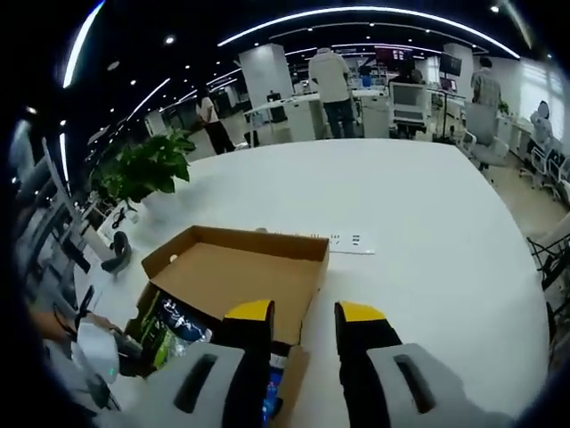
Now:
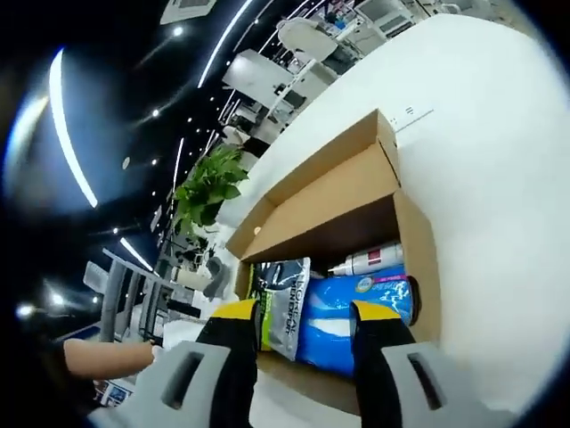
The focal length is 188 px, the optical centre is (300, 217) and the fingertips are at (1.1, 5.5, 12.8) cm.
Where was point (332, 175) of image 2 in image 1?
[257, 258]
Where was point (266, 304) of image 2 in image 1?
[164, 338]
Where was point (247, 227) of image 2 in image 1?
[163, 254]
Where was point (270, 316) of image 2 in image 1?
[166, 350]
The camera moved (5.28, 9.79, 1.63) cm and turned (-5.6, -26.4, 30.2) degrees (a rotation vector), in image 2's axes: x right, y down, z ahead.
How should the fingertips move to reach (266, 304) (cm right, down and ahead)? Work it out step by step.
Match in image 1: (164, 338)
Lens distortion: too large to triangulate
Depth by eye ≈ 23.2 cm
Right of the camera ≈ -4.5 cm
Down from the camera ≈ 11.6 cm
Offset = (right, down, depth) - fingertips = (-4.5, 11.6, 23.2) - (1.1, 5.5, 12.8) = (-5.6, 6.1, 10.4) cm
Between the fingers? no
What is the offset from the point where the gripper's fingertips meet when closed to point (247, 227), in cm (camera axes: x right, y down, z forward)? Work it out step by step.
Match in image 1: (163, 254)
Lens distortion: too large to triangulate
Depth by eye ≈ 36.1 cm
Right of the camera ≈ -10.5 cm
Down from the camera ≈ 1.9 cm
Offset = (right, down, depth) - fingertips = (-10.5, 1.9, 36.1) - (1.1, 5.5, 12.8) = (-11.6, -3.6, 23.3) cm
Between the fingers? no
